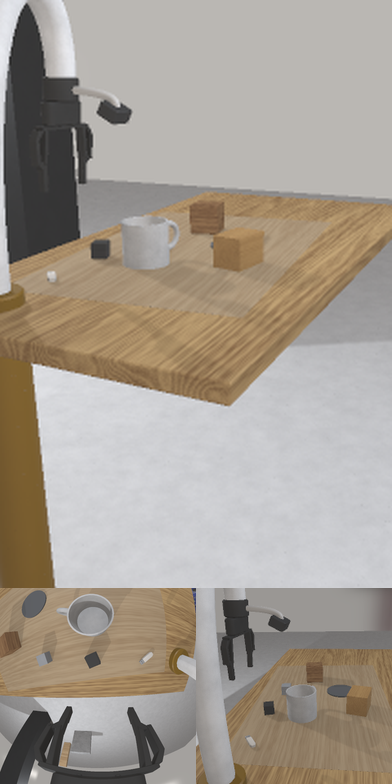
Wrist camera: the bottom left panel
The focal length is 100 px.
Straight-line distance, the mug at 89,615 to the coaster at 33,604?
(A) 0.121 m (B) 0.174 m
(B)

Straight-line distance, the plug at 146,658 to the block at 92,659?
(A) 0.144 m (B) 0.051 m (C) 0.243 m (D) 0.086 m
(A)

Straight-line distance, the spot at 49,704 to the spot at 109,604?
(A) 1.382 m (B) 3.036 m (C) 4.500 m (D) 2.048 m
(A)

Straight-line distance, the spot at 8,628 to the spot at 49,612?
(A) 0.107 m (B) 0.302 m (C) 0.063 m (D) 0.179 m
(D)

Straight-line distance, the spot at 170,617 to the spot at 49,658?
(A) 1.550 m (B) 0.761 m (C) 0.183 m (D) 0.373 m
(D)

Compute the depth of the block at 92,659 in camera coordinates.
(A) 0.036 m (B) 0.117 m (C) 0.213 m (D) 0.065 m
(C)

